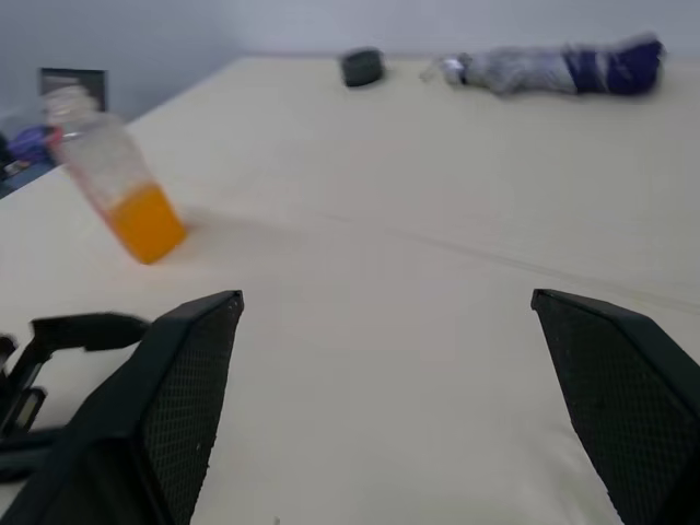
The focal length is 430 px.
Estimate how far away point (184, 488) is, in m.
0.067
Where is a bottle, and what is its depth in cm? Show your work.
Pixel: (91, 141)
Edges: (83, 191), (138, 150)
Apparent size = sqrt((138 - 83)**2 + (191 - 150)**2) = 69 px
True size ~ 6.2 cm
Distance = focal length * true size / apparent size = 430 * 6.2 / 69 = 38.6 cm
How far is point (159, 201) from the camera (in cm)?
41.4
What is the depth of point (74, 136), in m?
0.349
